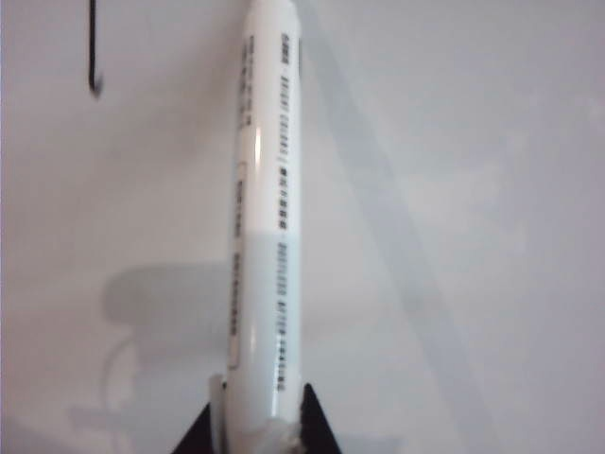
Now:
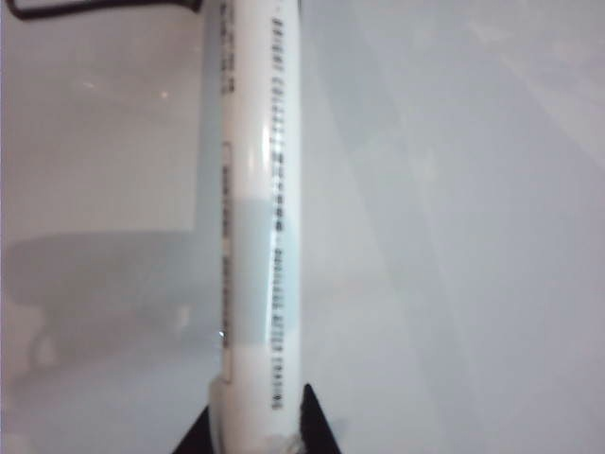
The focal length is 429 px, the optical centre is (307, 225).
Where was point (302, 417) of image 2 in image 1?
on the gripper
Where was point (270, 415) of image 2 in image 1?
moved
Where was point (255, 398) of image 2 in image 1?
moved
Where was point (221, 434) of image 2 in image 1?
on the gripper
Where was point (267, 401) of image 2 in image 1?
moved
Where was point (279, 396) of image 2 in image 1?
moved
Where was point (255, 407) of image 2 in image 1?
moved
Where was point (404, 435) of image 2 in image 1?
out of view
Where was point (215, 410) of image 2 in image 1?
on the gripper
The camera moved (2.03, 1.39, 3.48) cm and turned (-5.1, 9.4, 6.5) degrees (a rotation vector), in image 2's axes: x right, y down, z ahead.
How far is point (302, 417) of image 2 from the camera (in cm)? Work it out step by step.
Same point in image 1: it moves with the camera, so can't triangulate
Depth ≈ 8.5 cm
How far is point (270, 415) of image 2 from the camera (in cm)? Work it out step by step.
Same point in image 1: it moved, so can't triangulate
Depth ≈ 7.9 cm
